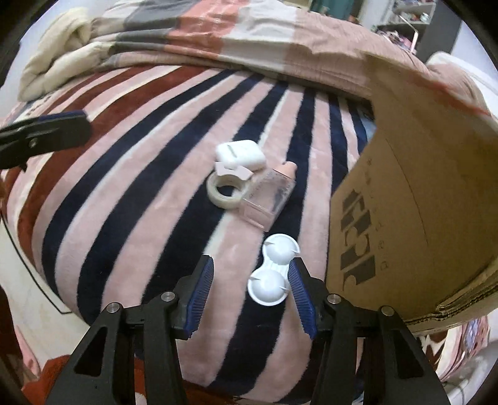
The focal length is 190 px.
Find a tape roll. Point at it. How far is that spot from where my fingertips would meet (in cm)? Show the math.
Where the fingertips would meet: at (249, 265), depth ≈ 12.9 cm
Tape roll: at (223, 201), depth ≈ 17.3 cm
Forward = object depth - fingertip depth = 17.3 - 12.9 = 4.4 cm
Right of the fingertips ≈ -2.3 cm
Down from the fingertips ≈ -4.6 cm
Straight-line distance = √(forward² + right² + down²) = √(4.4² + (-2.3)² + (-4.6)²) = 6.8 cm
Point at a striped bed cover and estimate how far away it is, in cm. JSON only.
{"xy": [115, 217], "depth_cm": 14.7}
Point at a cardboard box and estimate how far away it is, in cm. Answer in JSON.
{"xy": [408, 204], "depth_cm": 7.4}
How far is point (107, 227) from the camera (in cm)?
14.0
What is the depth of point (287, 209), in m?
0.189
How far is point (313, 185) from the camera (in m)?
0.214
